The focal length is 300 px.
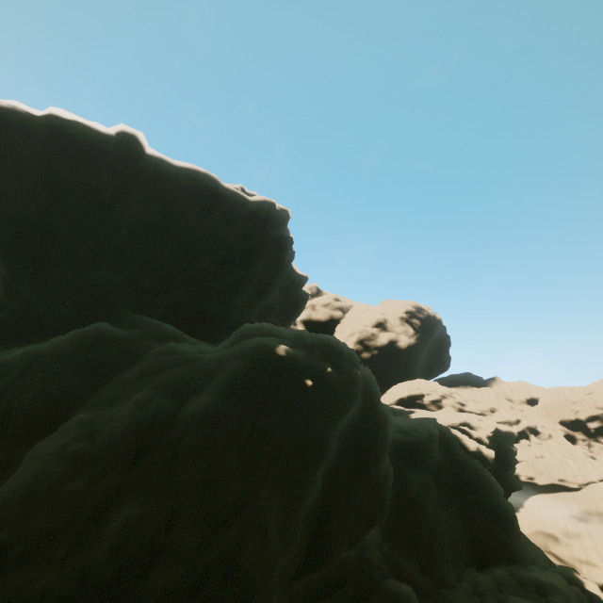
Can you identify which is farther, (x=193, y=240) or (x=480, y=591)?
(x=193, y=240)

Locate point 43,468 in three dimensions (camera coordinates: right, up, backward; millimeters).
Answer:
(-9361, -6076, -10953)

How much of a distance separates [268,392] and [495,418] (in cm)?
6096

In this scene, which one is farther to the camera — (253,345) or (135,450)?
(253,345)

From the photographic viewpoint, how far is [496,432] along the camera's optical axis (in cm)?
3641

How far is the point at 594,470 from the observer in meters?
42.9

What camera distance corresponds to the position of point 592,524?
37.1 metres

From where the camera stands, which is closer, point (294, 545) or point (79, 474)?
point (79, 474)

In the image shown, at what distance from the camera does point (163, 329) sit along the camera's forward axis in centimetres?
2266

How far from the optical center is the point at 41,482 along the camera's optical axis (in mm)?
10461

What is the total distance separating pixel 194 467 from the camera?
34.7ft

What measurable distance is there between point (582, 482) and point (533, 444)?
32.8 feet

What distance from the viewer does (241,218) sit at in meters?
33.9

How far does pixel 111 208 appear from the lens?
26672mm

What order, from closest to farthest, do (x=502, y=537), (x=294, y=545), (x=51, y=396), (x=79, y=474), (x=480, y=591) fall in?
(x=79, y=474), (x=294, y=545), (x=51, y=396), (x=480, y=591), (x=502, y=537)

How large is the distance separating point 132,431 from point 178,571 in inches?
203

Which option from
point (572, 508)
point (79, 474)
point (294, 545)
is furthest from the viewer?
point (572, 508)

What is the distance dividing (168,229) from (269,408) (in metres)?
22.6

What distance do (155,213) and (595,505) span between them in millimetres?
62030

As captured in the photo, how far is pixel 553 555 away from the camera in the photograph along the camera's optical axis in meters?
37.2

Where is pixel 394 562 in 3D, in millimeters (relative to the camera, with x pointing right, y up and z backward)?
(5387, -15176, -17500)

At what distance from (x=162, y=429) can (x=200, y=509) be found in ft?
12.2

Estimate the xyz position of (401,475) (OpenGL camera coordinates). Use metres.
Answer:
(7.14, -12.37, -21.45)
